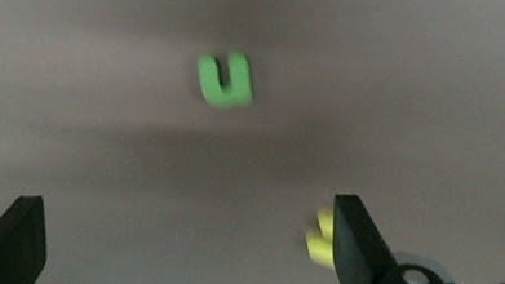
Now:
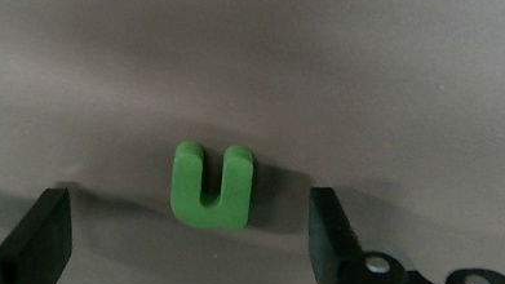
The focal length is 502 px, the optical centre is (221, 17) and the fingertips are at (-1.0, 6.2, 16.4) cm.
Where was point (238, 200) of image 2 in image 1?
[243, 86]
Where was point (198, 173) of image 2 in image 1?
[215, 73]
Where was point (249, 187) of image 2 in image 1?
[248, 75]
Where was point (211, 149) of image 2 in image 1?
[220, 57]
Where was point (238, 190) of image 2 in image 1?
[242, 80]
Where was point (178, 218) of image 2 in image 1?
[209, 100]
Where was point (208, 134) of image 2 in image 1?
[217, 48]
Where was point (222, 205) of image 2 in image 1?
[235, 92]
